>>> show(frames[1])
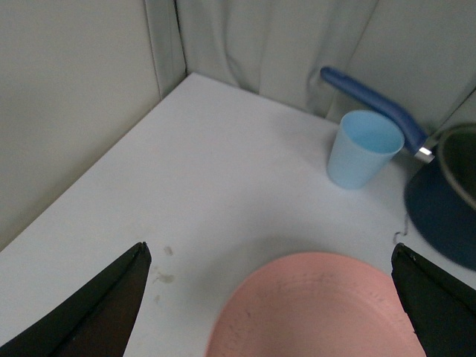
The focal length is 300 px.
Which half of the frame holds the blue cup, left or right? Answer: right
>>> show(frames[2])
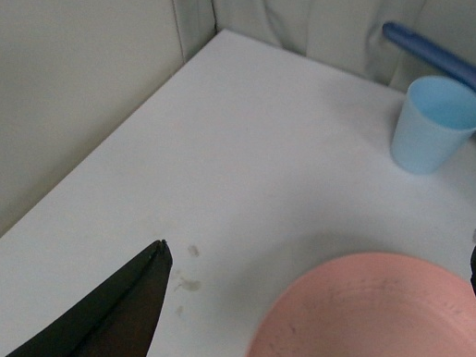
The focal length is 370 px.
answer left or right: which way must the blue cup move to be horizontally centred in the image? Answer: left
